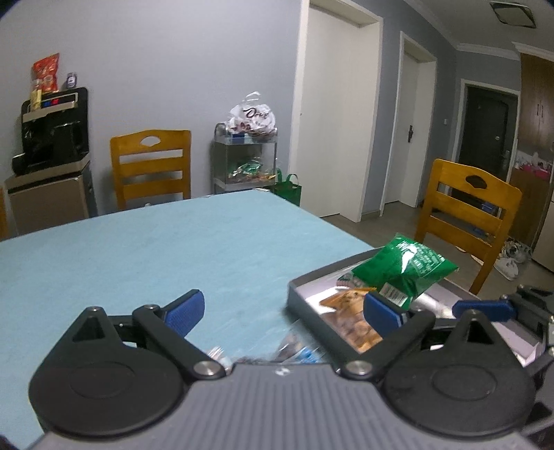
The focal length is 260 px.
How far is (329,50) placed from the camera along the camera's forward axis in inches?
67.13

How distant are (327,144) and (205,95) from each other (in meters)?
1.18

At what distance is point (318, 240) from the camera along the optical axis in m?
0.47

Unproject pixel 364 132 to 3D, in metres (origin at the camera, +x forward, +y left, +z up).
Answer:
(2.125, -0.758, 0.883)

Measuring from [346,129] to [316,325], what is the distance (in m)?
2.30

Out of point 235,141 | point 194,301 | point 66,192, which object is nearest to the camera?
point 194,301

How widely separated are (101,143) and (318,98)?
62.66 inches

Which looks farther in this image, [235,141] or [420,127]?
[420,127]

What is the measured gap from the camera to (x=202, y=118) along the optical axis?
1321mm

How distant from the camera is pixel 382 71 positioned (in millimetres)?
1890

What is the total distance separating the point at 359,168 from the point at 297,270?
211.9 centimetres

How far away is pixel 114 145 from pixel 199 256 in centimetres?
99.6

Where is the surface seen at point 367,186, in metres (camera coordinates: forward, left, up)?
(2.354, -0.828, 0.415)

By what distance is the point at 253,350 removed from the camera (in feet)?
0.79

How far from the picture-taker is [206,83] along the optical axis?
4.067 feet

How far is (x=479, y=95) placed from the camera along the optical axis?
2.50m

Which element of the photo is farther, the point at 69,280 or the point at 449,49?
the point at 449,49

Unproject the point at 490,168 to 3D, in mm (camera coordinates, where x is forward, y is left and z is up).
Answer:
(2679, -2999, 874)

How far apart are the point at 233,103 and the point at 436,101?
2697 millimetres

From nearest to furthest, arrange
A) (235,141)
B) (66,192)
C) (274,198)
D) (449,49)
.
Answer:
(274,198)
(66,192)
(235,141)
(449,49)

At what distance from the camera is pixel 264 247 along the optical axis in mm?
434

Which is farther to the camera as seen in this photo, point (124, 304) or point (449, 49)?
point (449, 49)

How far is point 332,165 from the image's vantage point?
2.25 meters
